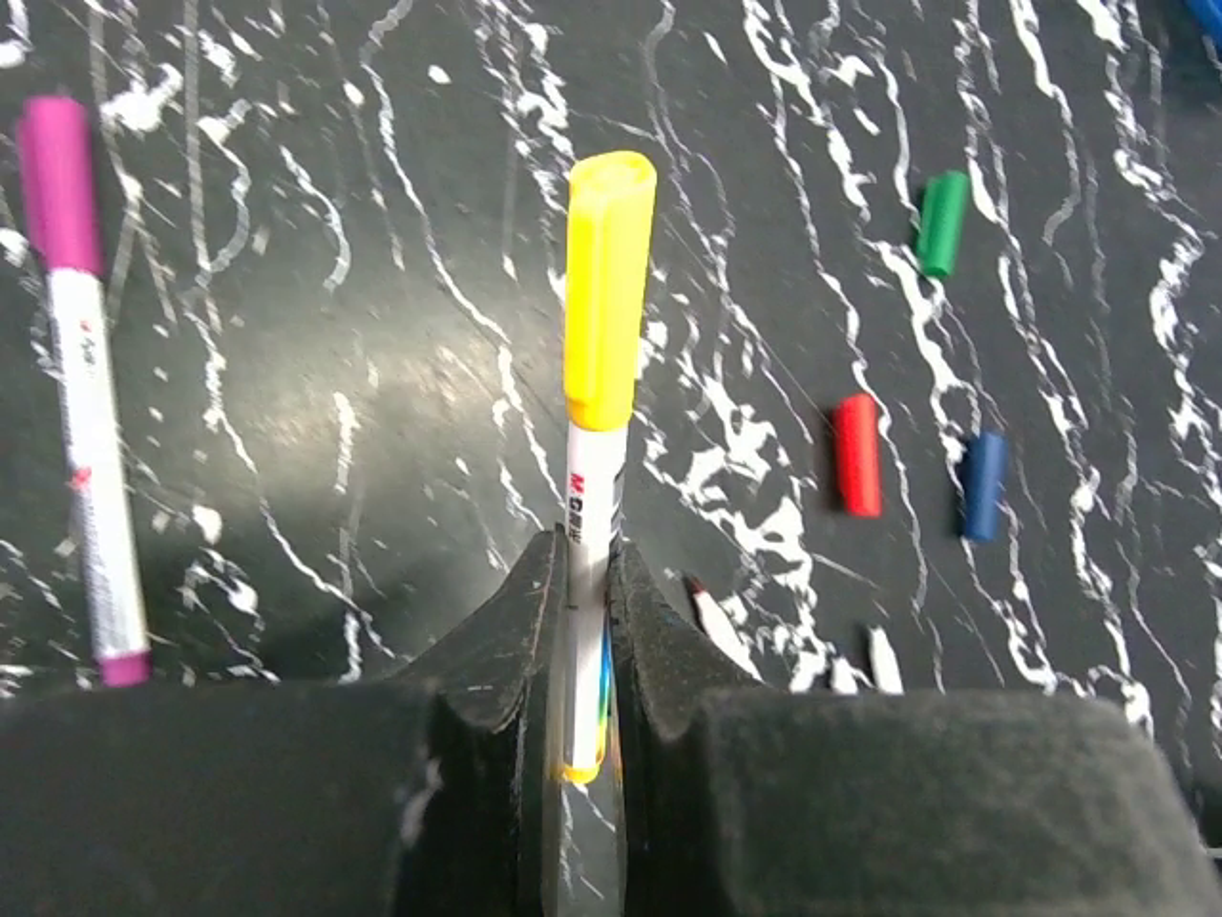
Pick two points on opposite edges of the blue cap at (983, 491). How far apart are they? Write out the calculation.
Actual span: about 4.3 cm
Edge pixels: (979, 541), (988, 433)
Span in the image = sqrt((988 - 979)^2 + (541 - 433)^2) = 108 px
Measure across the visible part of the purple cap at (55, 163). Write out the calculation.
Actual span: about 4.1 cm
Edge pixels: (49, 96), (66, 267)
Span in the image = sqrt((66 - 49)^2 + (267 - 96)^2) = 172 px
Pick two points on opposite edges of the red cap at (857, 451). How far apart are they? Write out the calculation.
Actual span: about 4.2 cm
Edge pixels: (854, 396), (861, 514)
Span in the image = sqrt((861 - 854)^2 + (514 - 396)^2) = 118 px
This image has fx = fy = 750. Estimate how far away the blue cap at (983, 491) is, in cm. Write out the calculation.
Depth = focal length * actual span / span in the image = 750 * 4.3 / 108 = 29.9 cm
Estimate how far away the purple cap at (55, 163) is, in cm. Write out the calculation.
Depth = focal length * actual span / span in the image = 750 * 4.1 / 172 = 17.9 cm
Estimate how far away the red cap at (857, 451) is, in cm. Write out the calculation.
Depth = focal length * actual span / span in the image = 750 * 4.2 / 118 = 26.7 cm
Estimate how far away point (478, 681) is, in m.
0.080
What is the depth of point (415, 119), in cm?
22.1
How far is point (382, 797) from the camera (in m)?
0.040
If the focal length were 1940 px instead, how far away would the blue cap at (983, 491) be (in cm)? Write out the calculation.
Depth = focal length * actual span / span in the image = 1940 * 4.3 / 108 = 77.2 cm
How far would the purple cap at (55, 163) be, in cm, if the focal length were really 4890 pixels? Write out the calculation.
Depth = focal length * actual span / span in the image = 4890 * 4.1 / 172 = 116.6 cm
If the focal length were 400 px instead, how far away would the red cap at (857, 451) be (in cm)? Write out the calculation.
Depth = focal length * actual span / span in the image = 400 * 4.2 / 118 = 14.2 cm
